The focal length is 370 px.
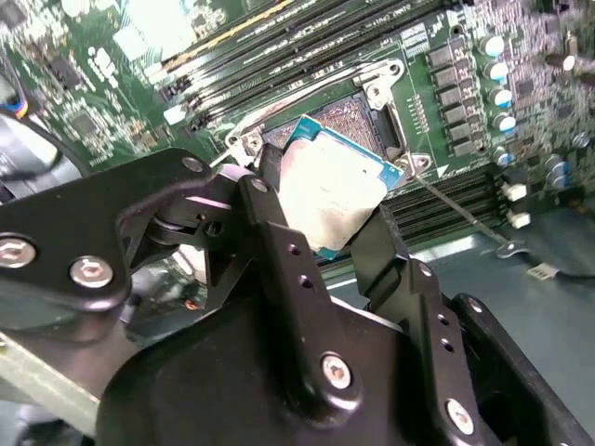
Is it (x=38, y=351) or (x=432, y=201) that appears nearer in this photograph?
(x=38, y=351)

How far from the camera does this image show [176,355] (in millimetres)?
61

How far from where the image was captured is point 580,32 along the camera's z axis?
0.567 ft

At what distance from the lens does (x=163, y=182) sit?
9.4 cm

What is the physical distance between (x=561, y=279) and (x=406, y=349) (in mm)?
153

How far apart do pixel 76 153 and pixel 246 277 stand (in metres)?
0.181

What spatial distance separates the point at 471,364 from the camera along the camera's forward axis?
0.105 m

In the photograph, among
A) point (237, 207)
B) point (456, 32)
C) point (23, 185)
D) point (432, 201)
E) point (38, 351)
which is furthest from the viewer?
point (23, 185)

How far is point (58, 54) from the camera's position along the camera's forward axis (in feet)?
0.620

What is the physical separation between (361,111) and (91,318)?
0.168 m

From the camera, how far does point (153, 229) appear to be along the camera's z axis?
0.335ft

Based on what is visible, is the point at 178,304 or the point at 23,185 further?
the point at 178,304

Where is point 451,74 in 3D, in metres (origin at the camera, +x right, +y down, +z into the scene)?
(0.076, -0.071, 0.180)

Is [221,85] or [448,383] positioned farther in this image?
[221,85]

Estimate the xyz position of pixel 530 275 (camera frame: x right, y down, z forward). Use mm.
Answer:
(131, 31, 203)

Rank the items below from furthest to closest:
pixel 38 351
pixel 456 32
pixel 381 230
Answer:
pixel 456 32, pixel 381 230, pixel 38 351

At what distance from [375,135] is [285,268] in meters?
0.141

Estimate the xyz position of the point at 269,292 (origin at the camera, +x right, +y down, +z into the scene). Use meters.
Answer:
(-0.006, 0.016, 0.080)

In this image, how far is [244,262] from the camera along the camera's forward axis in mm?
96

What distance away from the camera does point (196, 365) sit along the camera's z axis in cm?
6.1

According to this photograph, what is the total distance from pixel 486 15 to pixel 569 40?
42 mm

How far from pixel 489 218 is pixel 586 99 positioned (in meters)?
0.080

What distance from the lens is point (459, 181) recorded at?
217mm
